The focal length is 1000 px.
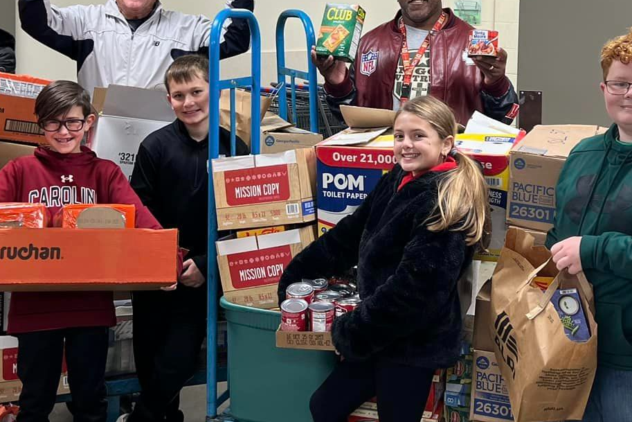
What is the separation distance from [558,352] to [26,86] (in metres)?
1.97

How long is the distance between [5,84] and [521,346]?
190 centimetres

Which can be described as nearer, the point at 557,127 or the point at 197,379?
the point at 557,127

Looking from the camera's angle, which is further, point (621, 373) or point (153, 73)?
point (153, 73)

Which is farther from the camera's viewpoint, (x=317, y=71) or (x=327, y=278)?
(x=317, y=71)

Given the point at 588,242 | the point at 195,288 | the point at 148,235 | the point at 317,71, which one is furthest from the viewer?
the point at 317,71

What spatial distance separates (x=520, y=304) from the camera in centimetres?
233

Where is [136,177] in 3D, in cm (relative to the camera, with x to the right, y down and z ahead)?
(-60, -11, 333)

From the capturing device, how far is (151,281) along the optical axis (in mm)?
2800

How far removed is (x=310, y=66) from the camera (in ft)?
12.6

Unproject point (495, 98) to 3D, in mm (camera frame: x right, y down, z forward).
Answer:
(658, -410, 3639)

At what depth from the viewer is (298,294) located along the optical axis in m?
2.87

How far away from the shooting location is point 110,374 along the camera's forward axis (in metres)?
3.58

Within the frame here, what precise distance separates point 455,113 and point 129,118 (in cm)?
121

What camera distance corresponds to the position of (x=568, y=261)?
2.26m

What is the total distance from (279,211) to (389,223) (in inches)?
21.6

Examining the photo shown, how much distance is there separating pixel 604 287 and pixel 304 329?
895mm

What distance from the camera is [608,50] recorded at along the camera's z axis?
2.30 metres

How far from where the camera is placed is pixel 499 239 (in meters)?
2.89

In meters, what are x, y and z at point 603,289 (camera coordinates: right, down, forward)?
(0.66, 0.18, 2.30)

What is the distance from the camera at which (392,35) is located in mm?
3872

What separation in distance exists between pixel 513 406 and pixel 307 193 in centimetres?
101

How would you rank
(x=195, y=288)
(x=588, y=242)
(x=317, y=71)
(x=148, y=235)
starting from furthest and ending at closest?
(x=317, y=71), (x=195, y=288), (x=148, y=235), (x=588, y=242)
